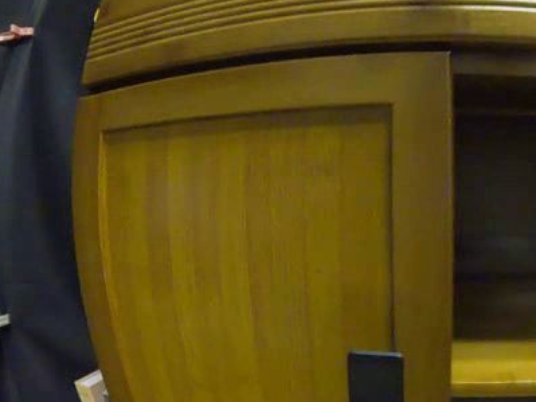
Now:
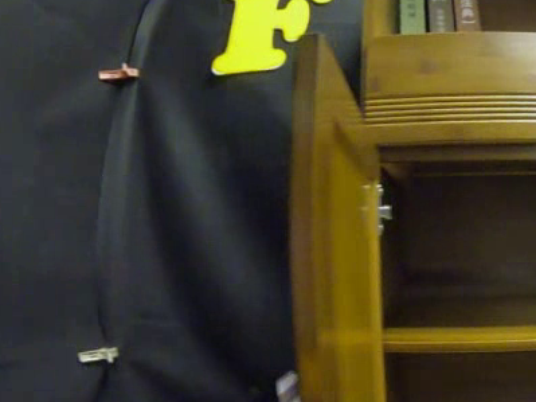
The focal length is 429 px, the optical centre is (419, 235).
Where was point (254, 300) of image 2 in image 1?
hidden
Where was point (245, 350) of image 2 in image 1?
hidden
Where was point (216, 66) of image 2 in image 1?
hidden
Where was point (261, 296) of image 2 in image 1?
hidden
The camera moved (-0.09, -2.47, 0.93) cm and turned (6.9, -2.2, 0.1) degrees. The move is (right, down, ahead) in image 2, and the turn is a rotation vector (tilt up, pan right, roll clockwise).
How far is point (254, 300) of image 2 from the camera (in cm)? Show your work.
Same point in image 1: hidden, so can't triangulate
Depth by eye ≈ 81.0 cm
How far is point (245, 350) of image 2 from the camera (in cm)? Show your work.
Same point in image 1: hidden, so can't triangulate
Depth by eye ≈ 80.4 cm
